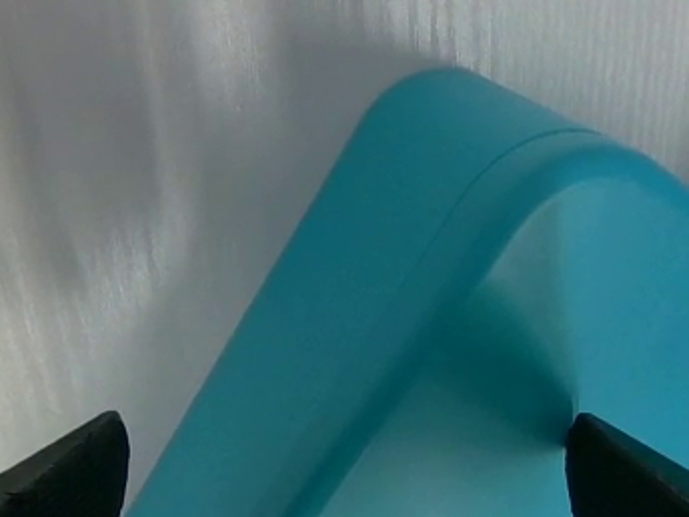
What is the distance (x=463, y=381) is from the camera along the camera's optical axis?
0.131 m

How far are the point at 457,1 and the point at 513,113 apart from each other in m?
0.038

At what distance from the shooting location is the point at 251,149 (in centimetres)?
17.4

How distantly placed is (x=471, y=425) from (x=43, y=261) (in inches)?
3.82

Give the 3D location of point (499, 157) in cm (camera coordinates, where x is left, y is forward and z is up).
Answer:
(-2.6, 13.2, 1.7)

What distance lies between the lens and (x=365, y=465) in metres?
0.131

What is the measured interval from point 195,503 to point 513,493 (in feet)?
0.226

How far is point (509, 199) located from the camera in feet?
0.407

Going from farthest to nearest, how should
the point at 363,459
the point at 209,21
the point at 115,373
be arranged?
the point at 115,373, the point at 209,21, the point at 363,459

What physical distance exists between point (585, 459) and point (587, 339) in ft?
0.069

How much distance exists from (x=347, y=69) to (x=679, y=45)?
0.086 metres

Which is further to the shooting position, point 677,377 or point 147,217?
point 147,217

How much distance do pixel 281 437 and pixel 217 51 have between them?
7.8 centimetres

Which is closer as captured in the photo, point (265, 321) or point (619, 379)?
point (619, 379)

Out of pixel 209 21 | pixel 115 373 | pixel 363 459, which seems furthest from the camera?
pixel 115 373

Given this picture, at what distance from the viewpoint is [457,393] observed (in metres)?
0.131

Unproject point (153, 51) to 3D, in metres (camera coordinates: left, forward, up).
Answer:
(0.038, 0.160, 0.040)

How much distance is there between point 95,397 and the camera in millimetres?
185

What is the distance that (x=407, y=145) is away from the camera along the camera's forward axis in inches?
6.18

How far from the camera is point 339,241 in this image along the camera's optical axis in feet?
0.535

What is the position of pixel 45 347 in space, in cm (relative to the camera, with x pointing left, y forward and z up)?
(6.7, 17.6, -2.0)

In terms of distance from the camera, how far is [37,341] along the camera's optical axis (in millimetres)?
175
